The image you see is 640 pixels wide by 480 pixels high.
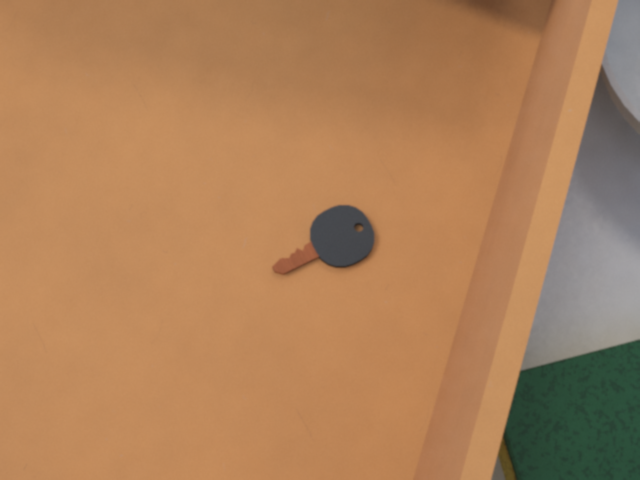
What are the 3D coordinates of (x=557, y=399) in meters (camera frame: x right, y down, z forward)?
(0.093, 0.062, 0.392)

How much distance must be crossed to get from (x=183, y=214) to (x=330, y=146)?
7.2 cm

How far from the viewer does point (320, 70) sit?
0.463 metres

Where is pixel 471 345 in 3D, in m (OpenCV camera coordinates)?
(0.049, 0.034, 0.328)

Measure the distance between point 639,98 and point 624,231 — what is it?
0.063 metres

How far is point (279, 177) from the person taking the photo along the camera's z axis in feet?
1.465

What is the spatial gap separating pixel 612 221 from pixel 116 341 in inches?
8.74

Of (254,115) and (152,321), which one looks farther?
(254,115)

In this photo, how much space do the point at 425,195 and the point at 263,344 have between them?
0.319 feet

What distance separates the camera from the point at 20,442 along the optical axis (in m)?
0.411

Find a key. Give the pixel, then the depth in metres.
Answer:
[333,240], 0.434 metres

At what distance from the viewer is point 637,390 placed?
0.393 metres

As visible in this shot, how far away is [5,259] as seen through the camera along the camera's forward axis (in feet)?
1.426

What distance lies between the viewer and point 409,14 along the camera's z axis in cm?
47.2

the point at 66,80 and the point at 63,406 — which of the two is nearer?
the point at 63,406

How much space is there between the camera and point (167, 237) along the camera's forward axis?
0.438 meters

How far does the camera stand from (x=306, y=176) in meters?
0.447

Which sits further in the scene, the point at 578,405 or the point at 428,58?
the point at 428,58
